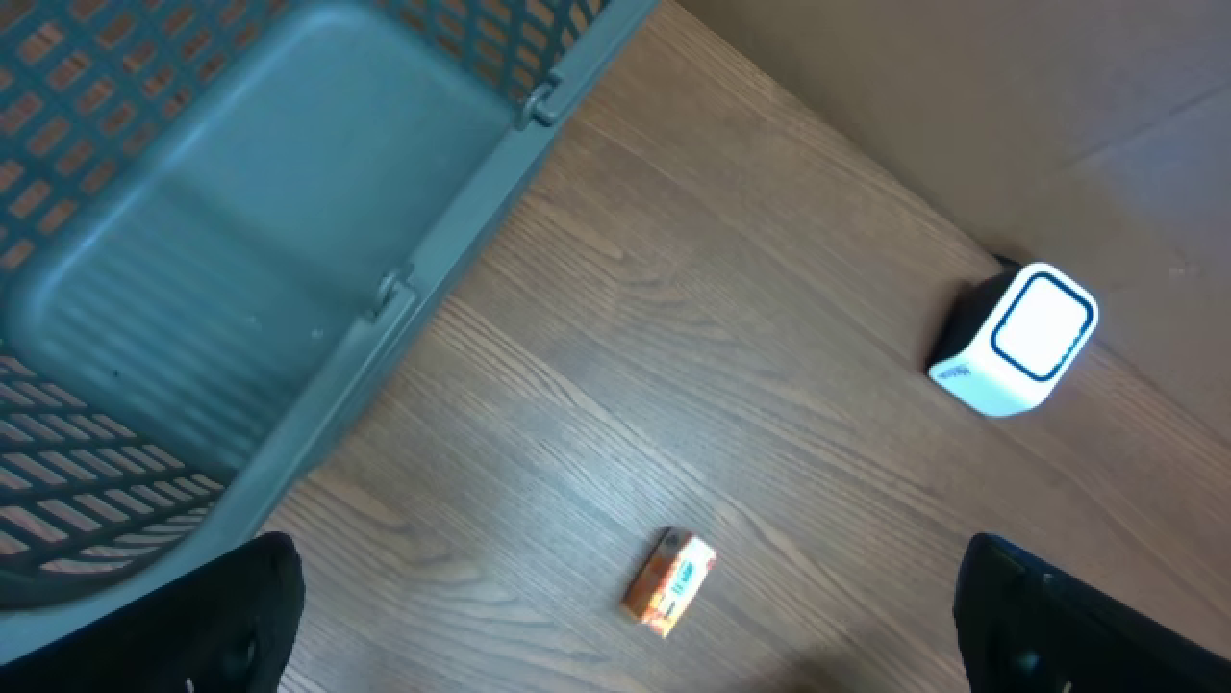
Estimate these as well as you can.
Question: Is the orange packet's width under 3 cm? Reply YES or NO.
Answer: NO.

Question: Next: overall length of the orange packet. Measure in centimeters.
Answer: 7.3

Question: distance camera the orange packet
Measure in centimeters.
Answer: 46.4

